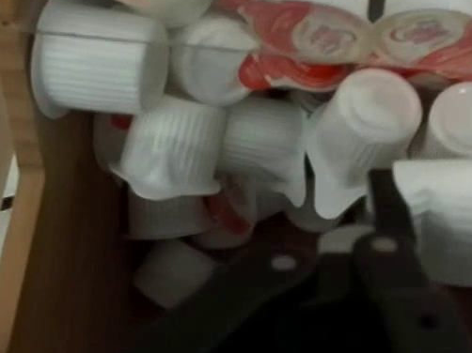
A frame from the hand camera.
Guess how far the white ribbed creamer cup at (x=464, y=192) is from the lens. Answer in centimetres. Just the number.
16.0
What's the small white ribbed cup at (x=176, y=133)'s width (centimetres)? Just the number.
2.7
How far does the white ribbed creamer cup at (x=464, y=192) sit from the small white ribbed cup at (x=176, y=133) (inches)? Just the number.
3.5
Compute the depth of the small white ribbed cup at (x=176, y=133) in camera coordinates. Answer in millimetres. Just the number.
204
